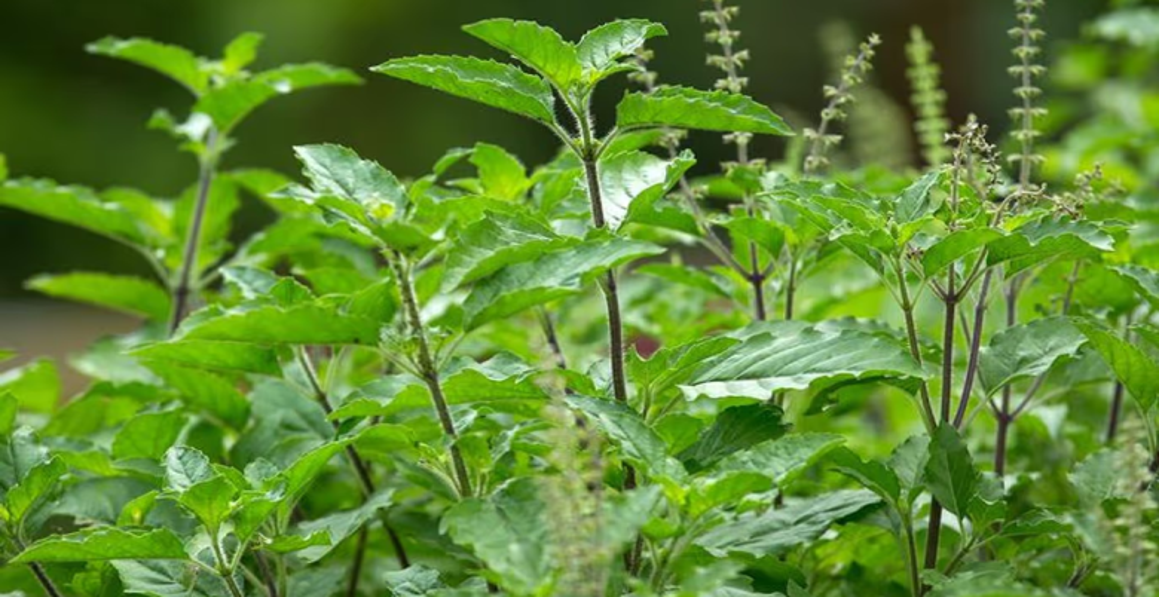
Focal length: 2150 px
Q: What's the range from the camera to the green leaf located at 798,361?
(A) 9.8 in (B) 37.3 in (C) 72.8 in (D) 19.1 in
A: (D) 19.1 in
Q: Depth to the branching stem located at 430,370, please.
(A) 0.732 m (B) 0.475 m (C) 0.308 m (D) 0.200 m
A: (B) 0.475 m
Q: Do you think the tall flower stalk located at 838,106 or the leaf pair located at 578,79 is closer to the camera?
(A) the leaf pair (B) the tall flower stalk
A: (A) the leaf pair
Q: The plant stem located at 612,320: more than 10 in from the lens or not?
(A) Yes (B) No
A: (A) Yes
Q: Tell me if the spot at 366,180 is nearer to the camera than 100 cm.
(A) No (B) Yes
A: (B) Yes
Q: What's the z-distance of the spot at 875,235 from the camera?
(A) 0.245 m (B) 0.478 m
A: (B) 0.478 m
